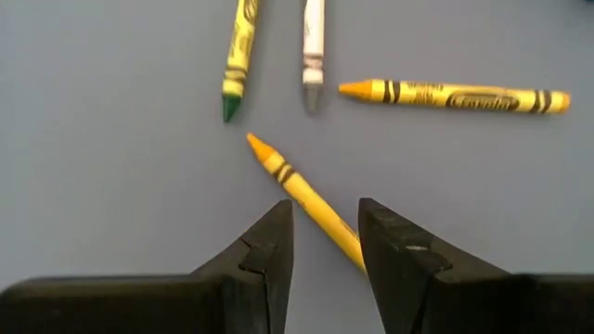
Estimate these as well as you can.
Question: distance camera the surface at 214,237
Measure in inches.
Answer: roughly 5 in

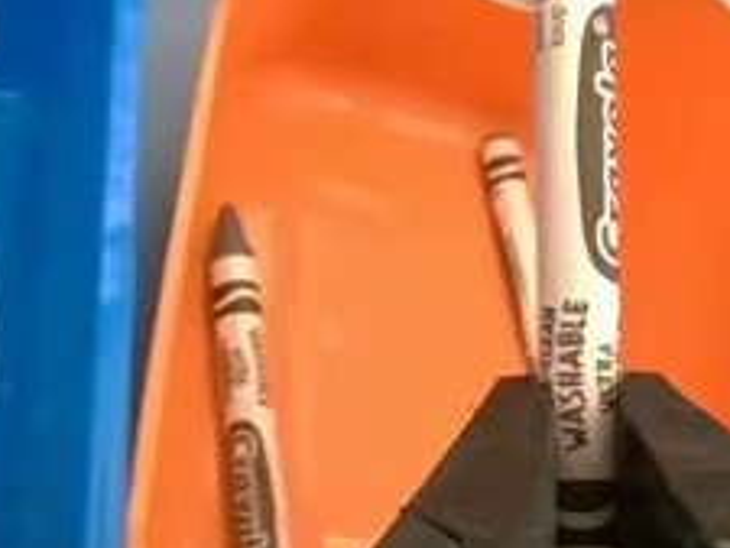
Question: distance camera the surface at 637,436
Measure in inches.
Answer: roughly 3 in

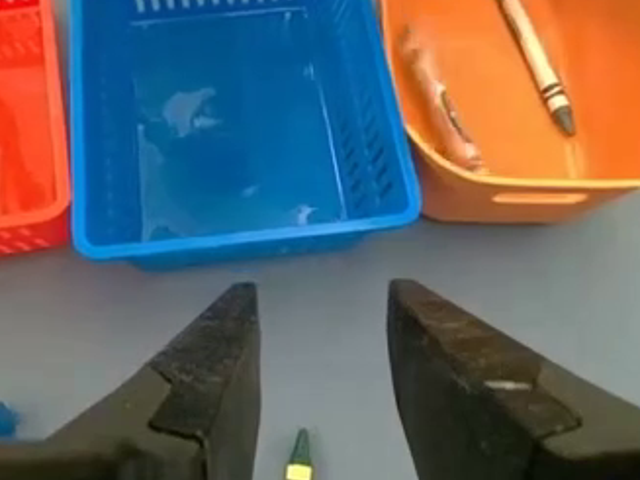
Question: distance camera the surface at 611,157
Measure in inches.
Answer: roughly 11 in

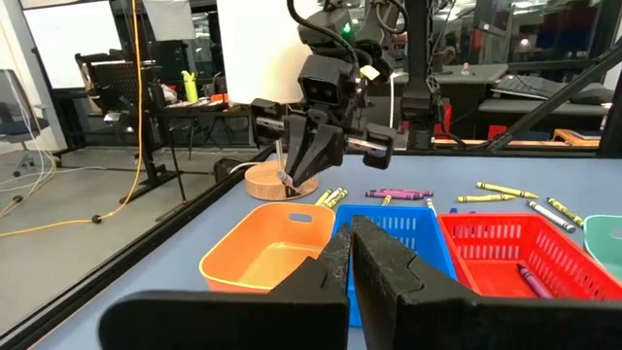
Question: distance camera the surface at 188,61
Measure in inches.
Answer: roughly 105 in

